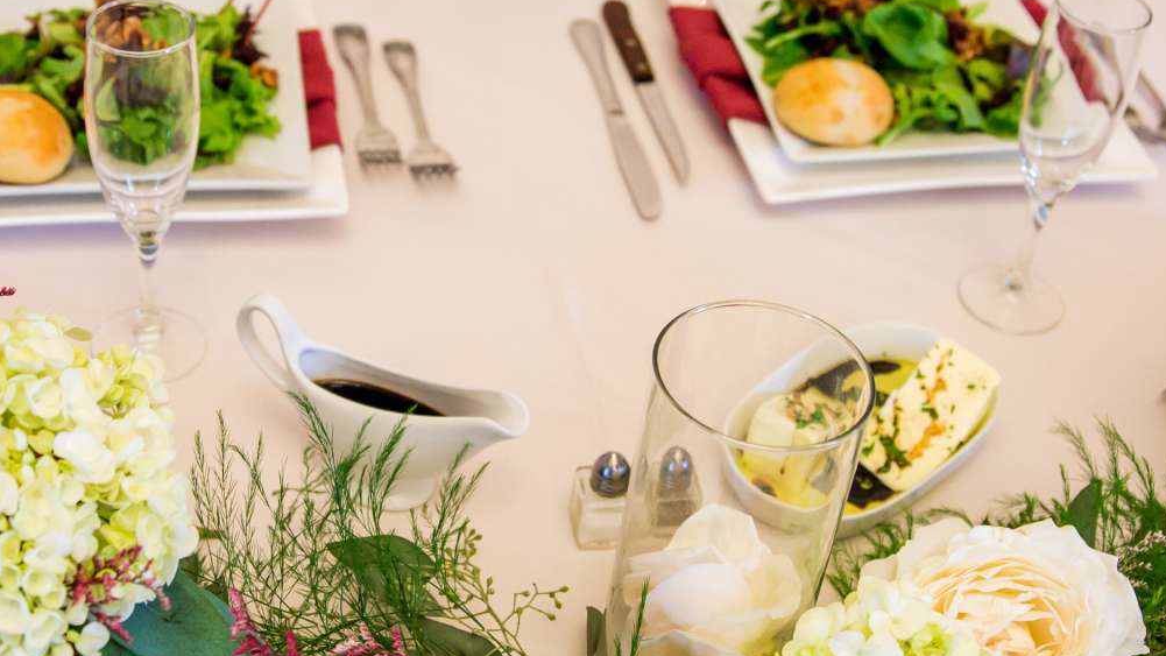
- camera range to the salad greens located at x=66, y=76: 4.7 feet
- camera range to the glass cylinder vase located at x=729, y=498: 3.5 feet
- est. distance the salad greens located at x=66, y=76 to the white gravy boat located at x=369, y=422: 1.2 feet
